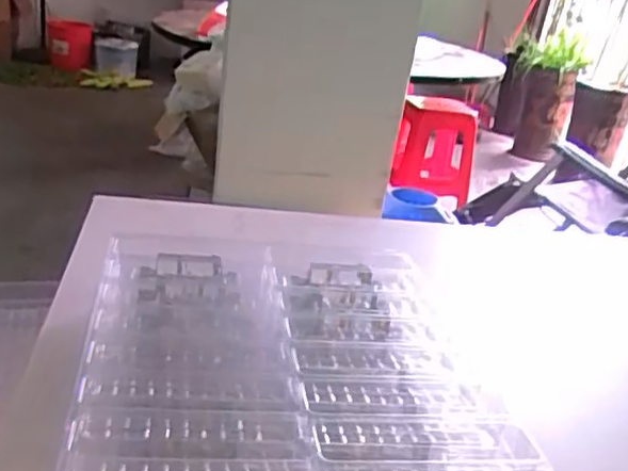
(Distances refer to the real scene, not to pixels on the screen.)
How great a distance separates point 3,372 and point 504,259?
805mm

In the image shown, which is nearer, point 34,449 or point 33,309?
point 34,449

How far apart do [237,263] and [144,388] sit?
0.23 m

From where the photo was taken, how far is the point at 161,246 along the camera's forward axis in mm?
753

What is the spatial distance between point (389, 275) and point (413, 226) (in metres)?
0.38

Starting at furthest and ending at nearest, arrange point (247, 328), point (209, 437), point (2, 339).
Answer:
point (2, 339) > point (247, 328) > point (209, 437)

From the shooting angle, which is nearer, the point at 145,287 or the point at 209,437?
the point at 209,437

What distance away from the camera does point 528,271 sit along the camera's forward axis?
1179 mm

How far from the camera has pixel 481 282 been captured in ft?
3.83

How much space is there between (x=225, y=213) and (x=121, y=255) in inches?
13.82

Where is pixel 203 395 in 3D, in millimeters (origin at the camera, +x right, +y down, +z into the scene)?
(-91, 133, 555)

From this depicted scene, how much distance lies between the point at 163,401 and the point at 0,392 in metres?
0.30

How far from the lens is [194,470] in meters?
0.46

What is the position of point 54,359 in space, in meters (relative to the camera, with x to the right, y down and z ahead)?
(-0.292, 0.140, 0.751)

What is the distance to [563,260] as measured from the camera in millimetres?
1189

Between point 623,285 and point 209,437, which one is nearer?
point 209,437

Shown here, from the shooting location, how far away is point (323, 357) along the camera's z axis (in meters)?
0.62

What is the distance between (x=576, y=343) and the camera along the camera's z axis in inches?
39.68

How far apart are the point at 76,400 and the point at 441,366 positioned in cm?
36.1

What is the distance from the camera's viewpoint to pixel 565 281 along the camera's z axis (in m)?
1.16

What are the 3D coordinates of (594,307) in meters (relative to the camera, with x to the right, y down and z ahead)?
(0.441, 0.116, 1.109)

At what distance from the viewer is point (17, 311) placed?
0.94m

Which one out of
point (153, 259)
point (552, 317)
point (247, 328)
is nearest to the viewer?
point (247, 328)
